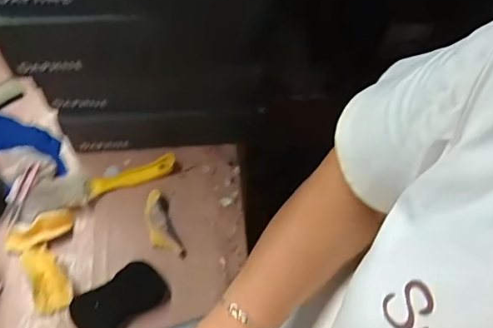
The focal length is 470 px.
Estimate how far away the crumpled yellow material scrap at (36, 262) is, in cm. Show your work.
Opposite edges: (45, 212), (44, 314)
Real span across the line of sight ~ 14.2 cm
Span in pixels = sqrt((45 - 44)**2 + (314 - 212)**2) = 102 px
Distance = focal length * real span / span in pixels = 470 * 14.2 / 102 = 65.4 cm
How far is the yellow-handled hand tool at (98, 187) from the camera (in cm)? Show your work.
Opposite edges: (20, 206), (176, 162)
Real span across the line of sight ~ 24.5 cm
Span in pixels = sqrt((176 - 20)**2 + (206 - 162)**2) = 162 px
Distance = focal length * real span / span in pixels = 470 * 24.5 / 162 = 71.1 cm
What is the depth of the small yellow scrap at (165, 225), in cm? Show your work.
Opposite edges: (155, 189), (179, 257)
Real span across the line of sight ~ 10.6 cm
Span in pixels = sqrt((179 - 155)**2 + (257 - 189)**2) = 72 px
Distance = focal length * real span / span in pixels = 470 * 10.6 / 72 = 69.2 cm
